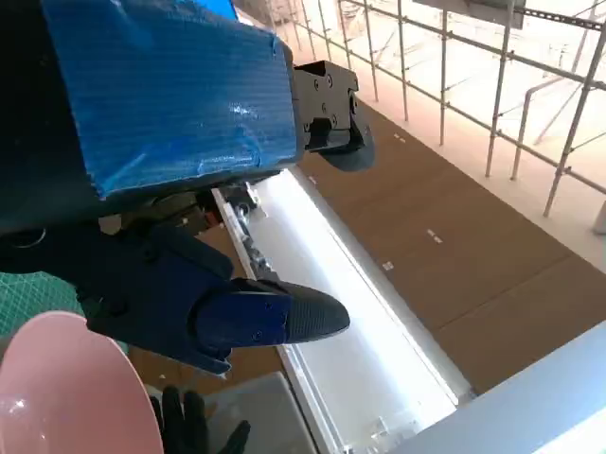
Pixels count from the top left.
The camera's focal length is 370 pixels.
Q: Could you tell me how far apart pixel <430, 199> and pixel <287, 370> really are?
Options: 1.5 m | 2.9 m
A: 1.5 m
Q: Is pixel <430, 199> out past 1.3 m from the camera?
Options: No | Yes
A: Yes
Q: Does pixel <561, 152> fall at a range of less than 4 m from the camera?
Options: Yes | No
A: Yes
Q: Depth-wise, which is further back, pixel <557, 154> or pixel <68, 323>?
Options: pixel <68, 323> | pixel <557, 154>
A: pixel <557, 154>
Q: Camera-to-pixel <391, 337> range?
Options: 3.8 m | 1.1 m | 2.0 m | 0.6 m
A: 2.0 m
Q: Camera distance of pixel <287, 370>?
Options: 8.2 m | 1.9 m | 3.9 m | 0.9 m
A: 1.9 m
